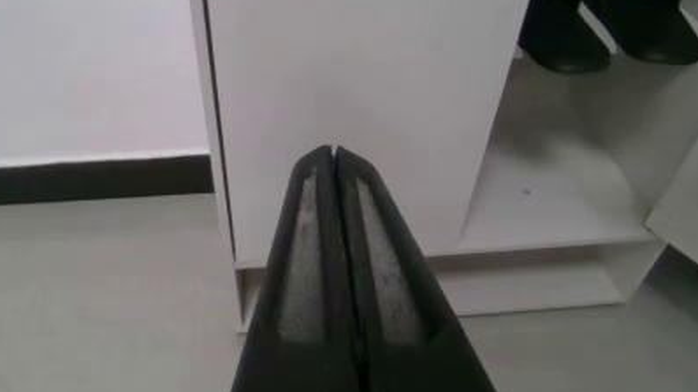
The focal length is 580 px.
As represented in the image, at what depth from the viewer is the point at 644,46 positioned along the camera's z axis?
0.463m

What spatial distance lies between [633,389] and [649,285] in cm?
13.5

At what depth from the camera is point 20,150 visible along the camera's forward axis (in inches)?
24.54

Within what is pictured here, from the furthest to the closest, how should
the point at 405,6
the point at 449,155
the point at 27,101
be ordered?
the point at 27,101, the point at 449,155, the point at 405,6

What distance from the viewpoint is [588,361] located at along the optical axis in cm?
61.3

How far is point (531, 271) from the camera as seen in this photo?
0.654m

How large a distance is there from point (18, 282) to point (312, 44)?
18.04 inches

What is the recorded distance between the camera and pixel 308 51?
0.366 meters

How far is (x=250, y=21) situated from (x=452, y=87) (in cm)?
14.9

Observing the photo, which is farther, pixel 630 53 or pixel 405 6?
pixel 630 53

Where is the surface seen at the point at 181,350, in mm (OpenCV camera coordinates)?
(-171, 157, 567)

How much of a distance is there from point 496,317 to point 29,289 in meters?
0.509

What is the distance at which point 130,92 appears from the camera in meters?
0.605

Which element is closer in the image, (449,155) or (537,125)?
(449,155)

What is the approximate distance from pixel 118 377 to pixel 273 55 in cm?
36.9

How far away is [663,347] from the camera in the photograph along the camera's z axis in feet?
2.079

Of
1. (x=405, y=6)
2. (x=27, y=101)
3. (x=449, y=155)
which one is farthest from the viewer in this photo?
(x=27, y=101)

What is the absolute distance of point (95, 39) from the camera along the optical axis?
0.560 m

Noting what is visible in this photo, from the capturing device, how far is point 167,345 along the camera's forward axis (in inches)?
22.37

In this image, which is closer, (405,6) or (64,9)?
(405,6)

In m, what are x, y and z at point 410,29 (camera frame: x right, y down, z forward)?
(0.037, -0.106, 0.370)

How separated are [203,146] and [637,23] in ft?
1.477

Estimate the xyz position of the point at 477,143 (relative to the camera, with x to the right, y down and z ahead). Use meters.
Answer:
(0.094, -0.040, 0.448)
